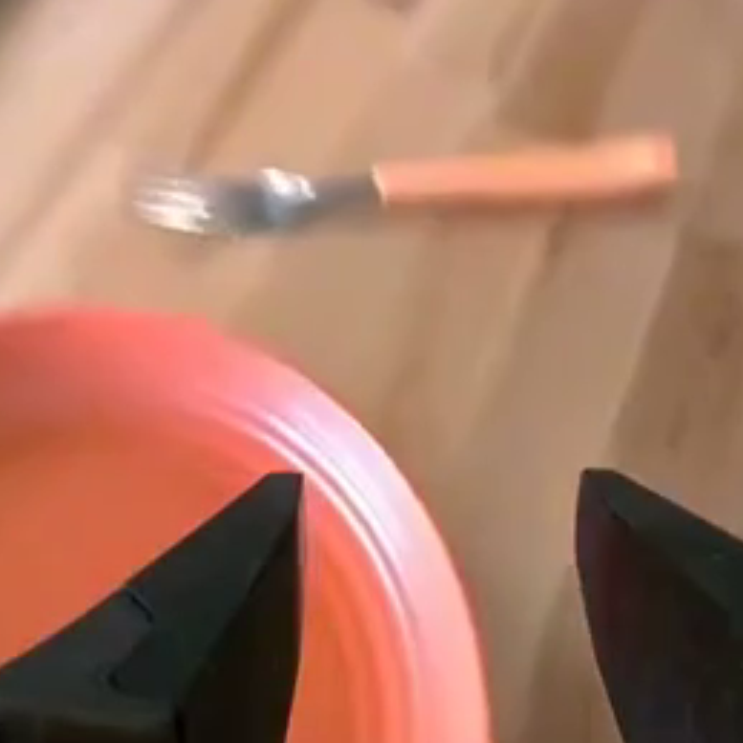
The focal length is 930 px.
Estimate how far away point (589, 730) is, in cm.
26.1
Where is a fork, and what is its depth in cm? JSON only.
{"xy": [612, 170], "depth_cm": 34.3}
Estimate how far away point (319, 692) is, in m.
0.26
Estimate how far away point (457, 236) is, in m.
0.34
